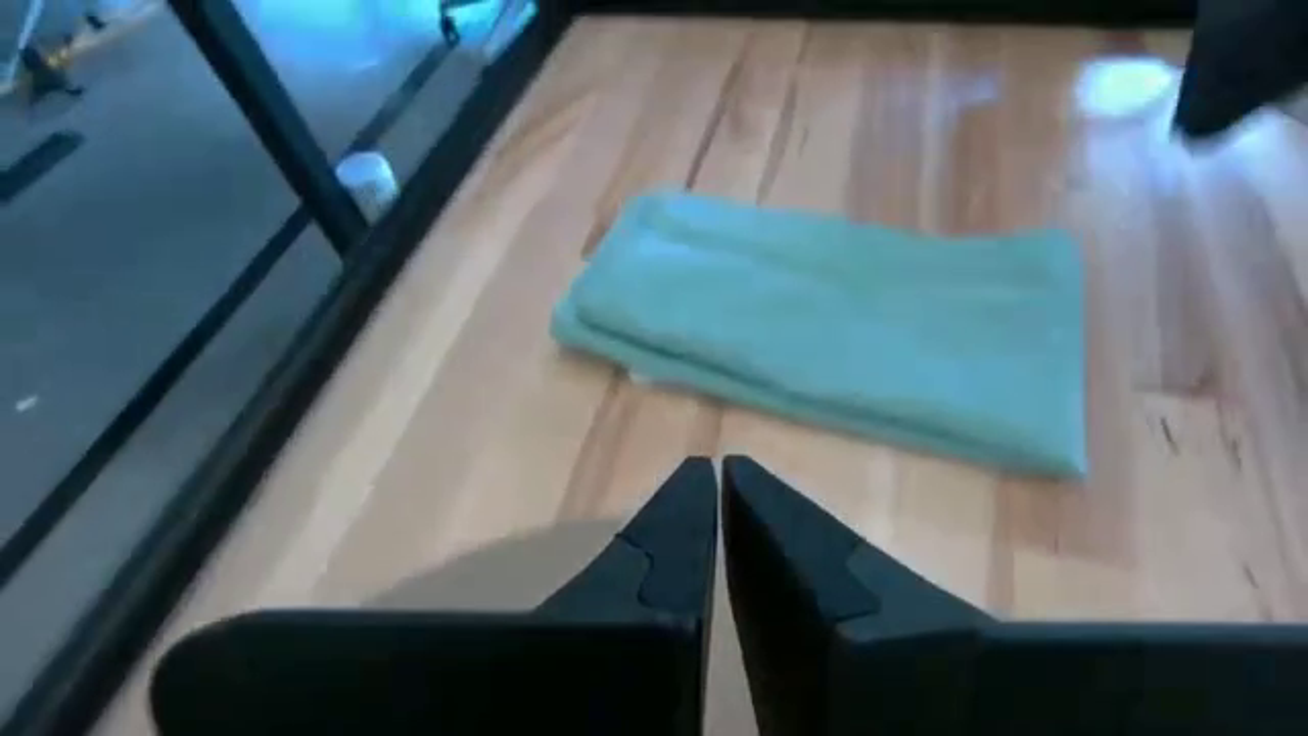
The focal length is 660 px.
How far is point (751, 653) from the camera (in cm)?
8.3
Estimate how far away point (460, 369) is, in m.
0.33
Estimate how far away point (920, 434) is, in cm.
28.1
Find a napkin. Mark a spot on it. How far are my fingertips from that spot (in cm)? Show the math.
Where the fingertips would meet: pixel (721, 490), depth ≈ 11.0 cm
Napkin: pixel (838, 338), depth ≈ 31.5 cm
Forward = object depth - fingertip depth = 31.5 - 11.0 = 20.5 cm
Right of the fingertips ≈ 7.5 cm
Down from the fingertips ≈ -3.6 cm
Straight-line distance = √(forward² + right² + down²) = √(20.5² + 7.5² + (-3.6)²) = 22.1 cm
